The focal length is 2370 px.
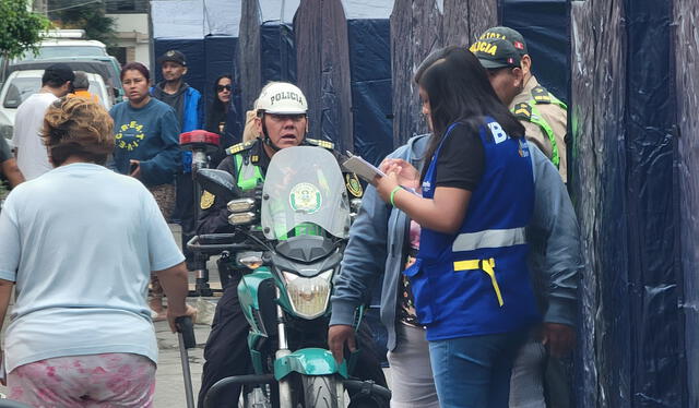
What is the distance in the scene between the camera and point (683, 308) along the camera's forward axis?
22.2 feet

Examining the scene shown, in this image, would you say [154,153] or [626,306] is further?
[154,153]

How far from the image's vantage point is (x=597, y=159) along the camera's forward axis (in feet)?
26.7

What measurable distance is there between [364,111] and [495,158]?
1096 cm

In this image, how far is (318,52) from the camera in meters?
22.0

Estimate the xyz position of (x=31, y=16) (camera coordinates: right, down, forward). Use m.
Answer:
(-5.63, -3.31, 41.87)

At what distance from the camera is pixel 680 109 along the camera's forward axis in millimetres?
6568

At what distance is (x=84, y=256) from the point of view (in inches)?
272

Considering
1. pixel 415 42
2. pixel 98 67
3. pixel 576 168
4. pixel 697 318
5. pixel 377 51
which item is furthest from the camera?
pixel 98 67

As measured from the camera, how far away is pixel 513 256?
6689mm

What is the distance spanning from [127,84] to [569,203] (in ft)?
35.8

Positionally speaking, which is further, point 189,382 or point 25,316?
point 189,382

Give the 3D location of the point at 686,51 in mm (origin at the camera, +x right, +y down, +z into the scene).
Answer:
(900, -407, 6323)

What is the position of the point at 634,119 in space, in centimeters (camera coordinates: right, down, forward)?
(88, -26, 730)

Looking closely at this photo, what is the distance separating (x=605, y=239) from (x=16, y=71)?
33077 mm

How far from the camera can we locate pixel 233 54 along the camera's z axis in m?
37.9

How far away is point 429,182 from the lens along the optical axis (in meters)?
6.85

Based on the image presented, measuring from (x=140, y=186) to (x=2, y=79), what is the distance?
37.4m

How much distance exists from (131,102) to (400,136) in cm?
255

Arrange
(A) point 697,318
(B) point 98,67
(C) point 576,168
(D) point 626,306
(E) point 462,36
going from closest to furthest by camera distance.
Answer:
(A) point 697,318 < (D) point 626,306 < (C) point 576,168 < (E) point 462,36 < (B) point 98,67

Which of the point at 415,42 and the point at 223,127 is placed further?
the point at 223,127

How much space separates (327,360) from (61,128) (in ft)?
7.05

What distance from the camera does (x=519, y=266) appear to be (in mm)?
6721
